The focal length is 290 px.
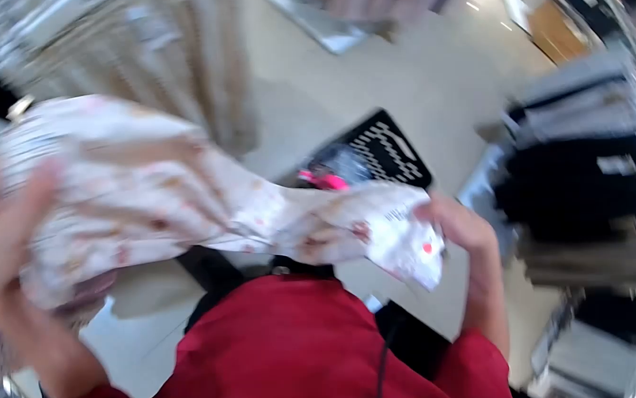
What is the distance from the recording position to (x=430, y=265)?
306 mm

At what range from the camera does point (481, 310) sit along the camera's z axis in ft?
1.057

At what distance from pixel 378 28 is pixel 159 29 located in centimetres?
168.3

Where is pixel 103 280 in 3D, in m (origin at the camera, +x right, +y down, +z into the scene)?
(-0.861, 0.332, 0.911)

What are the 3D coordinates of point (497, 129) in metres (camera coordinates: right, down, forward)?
(1.342, -0.513, 1.793)

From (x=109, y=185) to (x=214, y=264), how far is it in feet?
4.059

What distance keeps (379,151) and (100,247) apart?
4.024 feet

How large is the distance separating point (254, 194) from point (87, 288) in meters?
0.832

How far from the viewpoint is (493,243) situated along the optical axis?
1.019 ft

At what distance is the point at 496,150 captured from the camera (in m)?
1.779

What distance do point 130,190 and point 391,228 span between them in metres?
0.278

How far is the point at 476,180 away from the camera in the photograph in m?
1.729

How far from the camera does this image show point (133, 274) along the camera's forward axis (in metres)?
1.112

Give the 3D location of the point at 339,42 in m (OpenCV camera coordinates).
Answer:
(0.163, -0.896, 1.514)

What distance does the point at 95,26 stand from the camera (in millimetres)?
217

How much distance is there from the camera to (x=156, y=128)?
21.5cm

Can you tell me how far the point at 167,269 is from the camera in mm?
1215

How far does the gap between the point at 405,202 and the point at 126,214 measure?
0.301m
